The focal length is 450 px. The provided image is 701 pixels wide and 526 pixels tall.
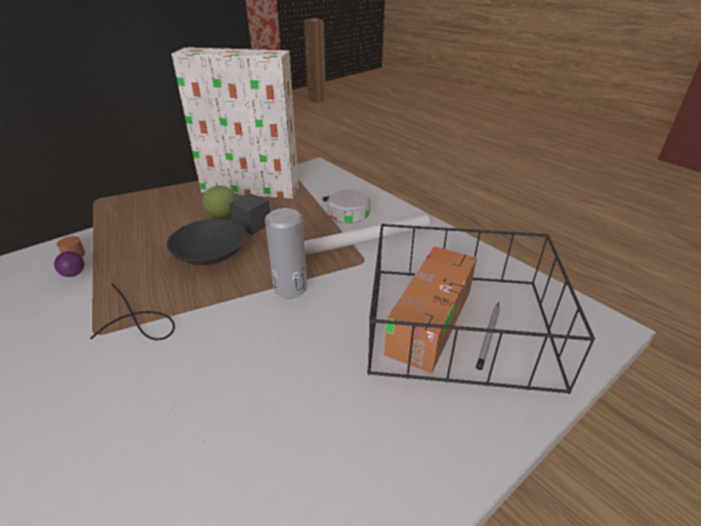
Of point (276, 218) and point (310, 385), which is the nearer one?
point (310, 385)

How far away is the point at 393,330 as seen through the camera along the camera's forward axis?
56.5cm

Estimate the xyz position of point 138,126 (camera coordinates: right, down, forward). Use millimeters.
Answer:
(-536, -345, 1133)

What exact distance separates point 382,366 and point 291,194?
49.4cm

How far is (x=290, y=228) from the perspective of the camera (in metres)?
0.618

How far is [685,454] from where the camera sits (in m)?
1.195

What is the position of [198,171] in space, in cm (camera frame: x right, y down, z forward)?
(-32.3, -19.5, 95.3)

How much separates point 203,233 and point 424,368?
1.571 ft

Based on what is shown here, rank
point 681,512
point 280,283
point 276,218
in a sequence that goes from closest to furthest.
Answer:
1. point 276,218
2. point 280,283
3. point 681,512

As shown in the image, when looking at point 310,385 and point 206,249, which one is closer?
point 310,385

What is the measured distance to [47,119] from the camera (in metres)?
1.005

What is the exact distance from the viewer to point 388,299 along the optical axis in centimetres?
69.3

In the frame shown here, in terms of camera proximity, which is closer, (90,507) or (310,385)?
(90,507)

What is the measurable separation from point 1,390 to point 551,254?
1920 mm

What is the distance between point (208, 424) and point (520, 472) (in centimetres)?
34.6

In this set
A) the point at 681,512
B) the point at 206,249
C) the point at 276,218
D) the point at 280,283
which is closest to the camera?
the point at 276,218

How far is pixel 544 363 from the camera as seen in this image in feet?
1.935

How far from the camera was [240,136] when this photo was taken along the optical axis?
89.4 cm

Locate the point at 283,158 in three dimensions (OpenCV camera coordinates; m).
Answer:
(-0.137, -0.212, 0.909)

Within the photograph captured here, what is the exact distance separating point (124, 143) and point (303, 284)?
2.440 feet

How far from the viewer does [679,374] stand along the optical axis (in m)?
1.415

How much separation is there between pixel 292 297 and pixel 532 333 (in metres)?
0.349

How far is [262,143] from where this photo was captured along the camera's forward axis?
89.5 centimetres
